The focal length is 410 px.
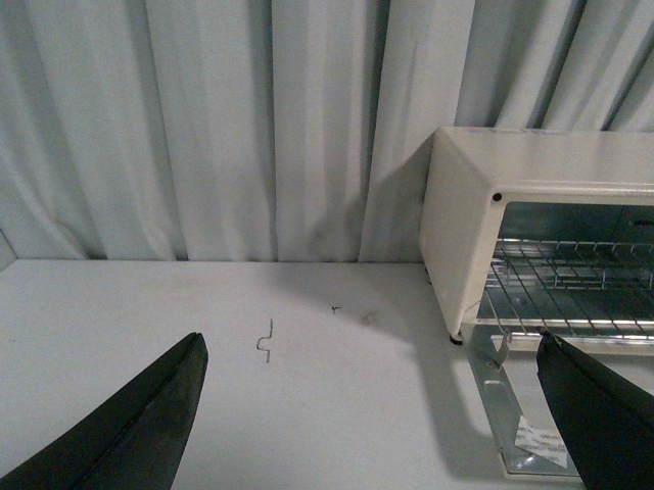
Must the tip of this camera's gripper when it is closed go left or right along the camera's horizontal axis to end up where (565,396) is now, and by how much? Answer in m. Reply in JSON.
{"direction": "right", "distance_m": 0.043}

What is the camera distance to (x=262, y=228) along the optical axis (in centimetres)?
56.0

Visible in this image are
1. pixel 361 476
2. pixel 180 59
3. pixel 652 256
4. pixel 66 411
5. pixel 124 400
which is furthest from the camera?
pixel 652 256

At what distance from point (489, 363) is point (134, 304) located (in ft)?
1.378

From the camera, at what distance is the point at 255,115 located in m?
0.474

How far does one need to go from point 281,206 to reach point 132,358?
0.250 meters

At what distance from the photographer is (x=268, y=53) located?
44.1 centimetres

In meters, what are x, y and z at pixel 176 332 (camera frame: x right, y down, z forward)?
(-0.175, 0.095, 0.472)

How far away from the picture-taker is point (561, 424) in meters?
0.091

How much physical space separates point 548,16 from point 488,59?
0.219 ft

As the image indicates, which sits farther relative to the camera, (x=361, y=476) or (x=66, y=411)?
(x=66, y=411)

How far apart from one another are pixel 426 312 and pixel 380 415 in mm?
164

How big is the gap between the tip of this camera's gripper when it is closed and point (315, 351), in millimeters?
361

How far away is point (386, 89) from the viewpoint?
451 millimetres

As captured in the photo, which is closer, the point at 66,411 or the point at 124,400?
the point at 124,400

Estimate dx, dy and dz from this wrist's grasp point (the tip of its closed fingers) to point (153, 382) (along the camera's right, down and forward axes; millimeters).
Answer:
(-42, 4, -23)

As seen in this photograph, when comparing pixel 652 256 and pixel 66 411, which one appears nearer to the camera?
pixel 66 411

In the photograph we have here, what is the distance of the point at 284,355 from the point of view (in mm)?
444

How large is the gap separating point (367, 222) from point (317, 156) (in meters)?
0.113

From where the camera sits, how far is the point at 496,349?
419 mm

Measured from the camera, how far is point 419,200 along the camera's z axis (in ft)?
1.752

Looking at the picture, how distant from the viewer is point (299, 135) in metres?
0.480

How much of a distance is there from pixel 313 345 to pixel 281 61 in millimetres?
310

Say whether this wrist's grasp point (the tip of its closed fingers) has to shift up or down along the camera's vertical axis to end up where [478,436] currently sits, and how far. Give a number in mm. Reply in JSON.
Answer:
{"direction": "down", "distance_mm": 144}

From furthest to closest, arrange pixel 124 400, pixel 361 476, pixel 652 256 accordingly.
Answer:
pixel 652 256 → pixel 361 476 → pixel 124 400

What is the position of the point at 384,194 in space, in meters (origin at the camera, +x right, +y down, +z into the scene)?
(0.075, -0.073, 0.527)

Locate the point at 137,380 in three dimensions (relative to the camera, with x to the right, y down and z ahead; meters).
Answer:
(-0.037, 0.025, 0.080)
